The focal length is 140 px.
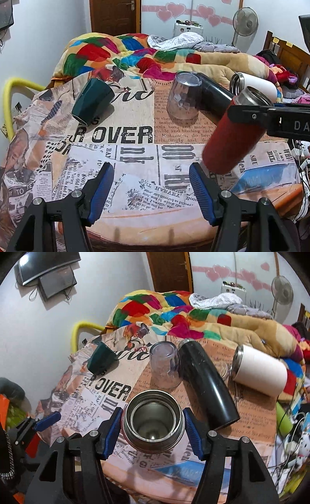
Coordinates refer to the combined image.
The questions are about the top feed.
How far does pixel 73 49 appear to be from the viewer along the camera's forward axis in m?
0.61

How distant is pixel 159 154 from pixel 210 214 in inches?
7.25

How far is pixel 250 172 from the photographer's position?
0.22 m

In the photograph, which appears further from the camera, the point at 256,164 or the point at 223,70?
the point at 223,70

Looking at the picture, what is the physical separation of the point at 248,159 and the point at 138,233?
237 millimetres

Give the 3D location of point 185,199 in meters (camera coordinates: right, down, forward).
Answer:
(0.046, 0.110, 0.194)

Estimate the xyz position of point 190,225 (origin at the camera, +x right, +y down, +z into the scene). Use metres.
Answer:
(0.051, 0.141, 0.167)

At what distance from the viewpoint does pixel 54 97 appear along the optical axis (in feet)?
1.76

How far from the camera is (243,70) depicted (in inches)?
23.52

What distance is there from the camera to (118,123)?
297 millimetres

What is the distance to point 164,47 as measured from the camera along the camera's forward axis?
2.789 ft

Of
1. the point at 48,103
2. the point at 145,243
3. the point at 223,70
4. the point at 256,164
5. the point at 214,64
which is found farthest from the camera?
the point at 214,64

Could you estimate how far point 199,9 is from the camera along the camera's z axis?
1.48m

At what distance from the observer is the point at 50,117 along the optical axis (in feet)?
1.39

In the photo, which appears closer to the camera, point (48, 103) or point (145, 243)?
point (145, 243)

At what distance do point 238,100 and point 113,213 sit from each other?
8.79 inches

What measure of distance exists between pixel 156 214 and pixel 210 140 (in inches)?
5.08
